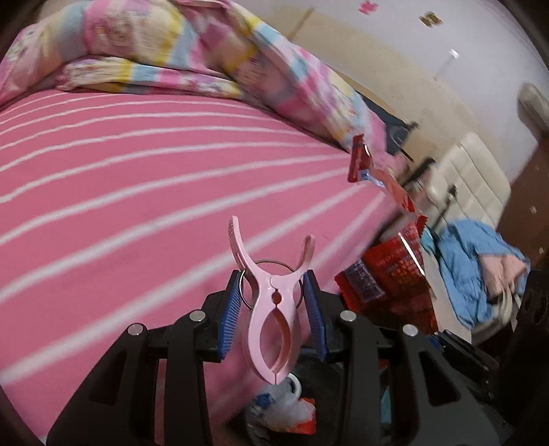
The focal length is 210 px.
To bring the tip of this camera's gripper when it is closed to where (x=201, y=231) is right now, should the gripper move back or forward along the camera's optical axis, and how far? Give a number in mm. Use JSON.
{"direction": "forward", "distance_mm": 86}

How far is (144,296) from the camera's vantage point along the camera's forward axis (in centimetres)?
14.4

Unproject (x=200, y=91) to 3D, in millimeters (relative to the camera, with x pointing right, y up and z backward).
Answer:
(-193, 353, -463)

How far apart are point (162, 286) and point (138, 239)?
53 mm

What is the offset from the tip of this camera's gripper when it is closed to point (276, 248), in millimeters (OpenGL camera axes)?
(5, 4, -125)

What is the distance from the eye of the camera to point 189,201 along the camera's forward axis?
9.34 inches

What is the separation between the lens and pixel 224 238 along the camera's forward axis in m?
0.226

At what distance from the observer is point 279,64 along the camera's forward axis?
18.90 inches

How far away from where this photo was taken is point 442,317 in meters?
0.391

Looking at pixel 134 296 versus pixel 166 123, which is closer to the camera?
pixel 134 296

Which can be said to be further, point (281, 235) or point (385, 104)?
point (385, 104)

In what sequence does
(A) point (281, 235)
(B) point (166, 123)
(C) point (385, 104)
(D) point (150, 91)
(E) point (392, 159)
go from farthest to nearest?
(C) point (385, 104), (E) point (392, 159), (D) point (150, 91), (B) point (166, 123), (A) point (281, 235)

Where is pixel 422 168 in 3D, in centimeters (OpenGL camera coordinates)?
(98.1, 35.7, -109.1)

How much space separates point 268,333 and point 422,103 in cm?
161.5

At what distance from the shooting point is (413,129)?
3.426ft

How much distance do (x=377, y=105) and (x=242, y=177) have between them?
4.273ft

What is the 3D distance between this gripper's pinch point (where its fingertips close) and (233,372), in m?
0.110

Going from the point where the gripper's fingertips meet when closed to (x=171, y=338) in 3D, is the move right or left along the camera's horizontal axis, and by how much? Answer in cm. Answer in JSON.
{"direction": "left", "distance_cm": 3.2}

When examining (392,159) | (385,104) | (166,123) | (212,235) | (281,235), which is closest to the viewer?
(212,235)

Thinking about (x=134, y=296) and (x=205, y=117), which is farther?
(x=205, y=117)

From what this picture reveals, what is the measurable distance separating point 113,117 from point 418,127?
1596 millimetres

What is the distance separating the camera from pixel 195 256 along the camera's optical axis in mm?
194

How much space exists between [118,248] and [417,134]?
1.558 metres

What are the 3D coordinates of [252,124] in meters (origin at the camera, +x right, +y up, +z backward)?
(-0.052, 0.256, -0.504)

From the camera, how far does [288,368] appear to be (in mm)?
84

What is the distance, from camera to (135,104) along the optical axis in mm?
320

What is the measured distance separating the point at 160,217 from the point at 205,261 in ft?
0.227
